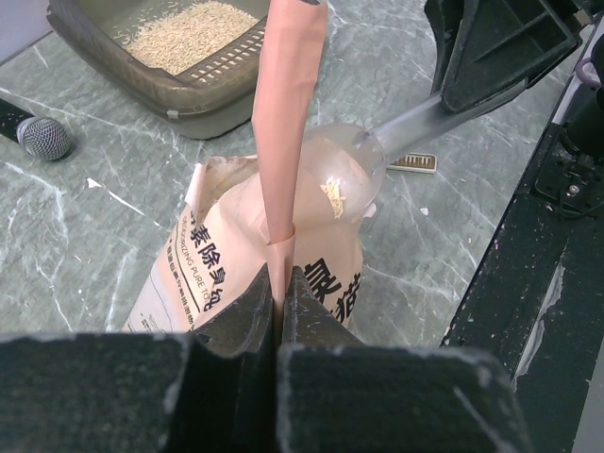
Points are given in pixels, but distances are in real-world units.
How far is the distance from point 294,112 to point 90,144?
45.7 centimetres

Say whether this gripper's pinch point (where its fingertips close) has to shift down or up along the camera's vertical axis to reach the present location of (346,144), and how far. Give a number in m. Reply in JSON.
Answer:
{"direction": "up", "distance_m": 0.068}

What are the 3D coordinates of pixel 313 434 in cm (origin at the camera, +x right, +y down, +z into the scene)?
(0.1, 1.6, 2.9)

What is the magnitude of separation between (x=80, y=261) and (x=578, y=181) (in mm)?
545

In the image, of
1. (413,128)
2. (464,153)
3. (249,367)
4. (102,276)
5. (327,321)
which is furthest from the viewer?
(464,153)

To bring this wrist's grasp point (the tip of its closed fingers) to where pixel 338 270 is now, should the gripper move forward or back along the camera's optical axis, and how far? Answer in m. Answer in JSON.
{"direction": "forward", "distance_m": 0.043}

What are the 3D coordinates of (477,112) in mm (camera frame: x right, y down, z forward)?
(120, -79, 249)

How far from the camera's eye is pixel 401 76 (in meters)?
0.502

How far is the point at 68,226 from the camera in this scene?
410 mm

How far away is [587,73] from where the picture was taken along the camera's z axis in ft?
1.564

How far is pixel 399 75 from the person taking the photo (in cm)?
50.4

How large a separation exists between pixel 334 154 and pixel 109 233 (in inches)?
11.85

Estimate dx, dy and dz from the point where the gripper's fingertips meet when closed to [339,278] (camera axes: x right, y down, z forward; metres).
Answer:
(0.026, 0.008, 0.044)

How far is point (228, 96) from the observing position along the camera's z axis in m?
0.400

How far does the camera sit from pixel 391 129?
0.230 meters

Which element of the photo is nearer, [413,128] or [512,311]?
[413,128]

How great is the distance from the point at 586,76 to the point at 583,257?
26.7cm

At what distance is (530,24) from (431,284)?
0.228 m

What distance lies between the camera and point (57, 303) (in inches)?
14.49

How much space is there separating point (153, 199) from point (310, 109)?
22.5 cm

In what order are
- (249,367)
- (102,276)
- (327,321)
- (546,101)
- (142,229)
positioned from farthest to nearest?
(546,101) → (142,229) → (102,276) → (327,321) → (249,367)

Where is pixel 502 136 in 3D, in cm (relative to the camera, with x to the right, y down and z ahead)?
(24.6, -11.3, 44.6)

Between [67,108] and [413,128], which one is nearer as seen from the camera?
[413,128]

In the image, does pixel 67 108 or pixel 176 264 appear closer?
pixel 176 264

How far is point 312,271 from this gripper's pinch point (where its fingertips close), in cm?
3.1

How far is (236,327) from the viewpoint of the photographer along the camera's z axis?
0.084 m

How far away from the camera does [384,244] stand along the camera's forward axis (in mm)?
384
